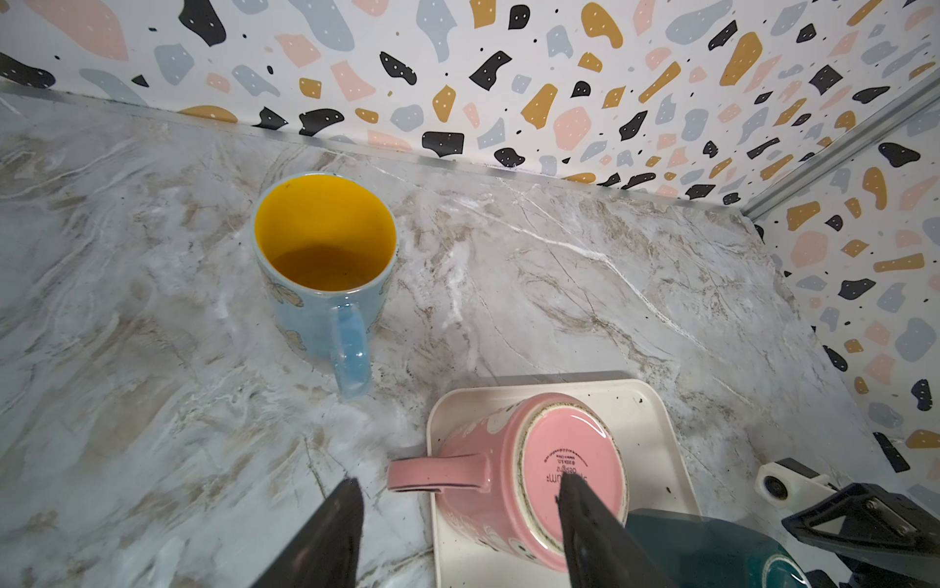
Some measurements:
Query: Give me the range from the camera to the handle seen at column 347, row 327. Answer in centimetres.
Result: 19.2 centimetres
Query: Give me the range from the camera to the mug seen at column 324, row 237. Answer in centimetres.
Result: 26.3 centimetres
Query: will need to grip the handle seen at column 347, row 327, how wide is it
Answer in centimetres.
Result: 2.1 centimetres
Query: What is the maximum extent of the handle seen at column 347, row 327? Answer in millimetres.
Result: 58 millimetres
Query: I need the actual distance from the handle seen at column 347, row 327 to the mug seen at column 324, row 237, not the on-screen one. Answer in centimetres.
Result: 10.4 centimetres
